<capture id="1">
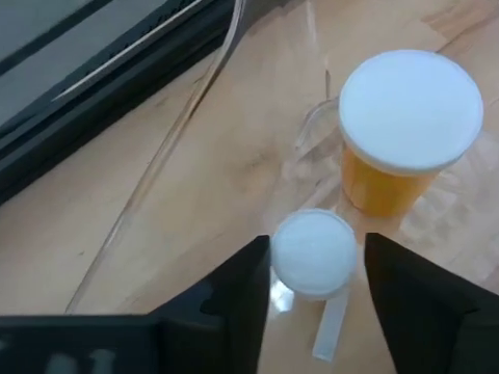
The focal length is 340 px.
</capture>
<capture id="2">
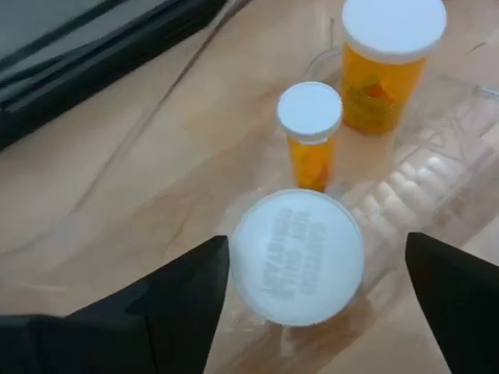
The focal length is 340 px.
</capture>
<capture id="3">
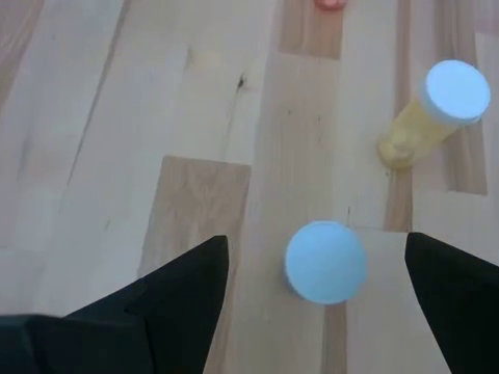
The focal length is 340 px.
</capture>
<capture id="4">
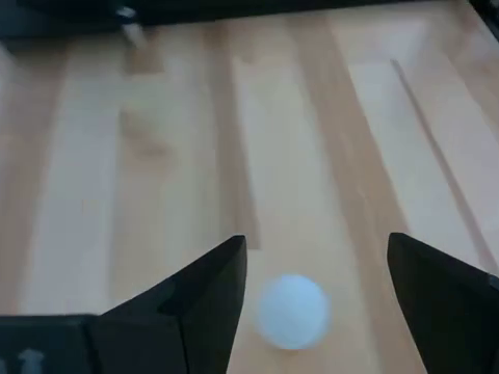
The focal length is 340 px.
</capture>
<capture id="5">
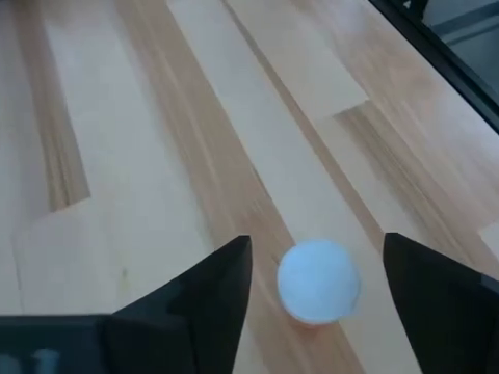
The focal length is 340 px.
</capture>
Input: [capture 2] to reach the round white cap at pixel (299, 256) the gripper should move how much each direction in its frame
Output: left by 0.5 cm; down by 0.5 cm; forward by 0.5 cm
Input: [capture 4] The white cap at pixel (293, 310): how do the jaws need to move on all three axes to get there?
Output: left by 0.7 cm; down by 2.8 cm; forward by 0.5 cm
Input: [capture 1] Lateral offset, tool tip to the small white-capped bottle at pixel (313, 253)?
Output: left by 0.1 cm
